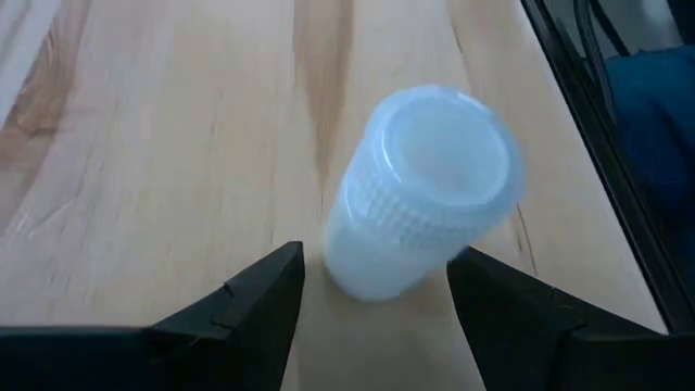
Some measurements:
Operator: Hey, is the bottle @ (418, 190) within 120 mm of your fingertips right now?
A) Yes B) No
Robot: A)
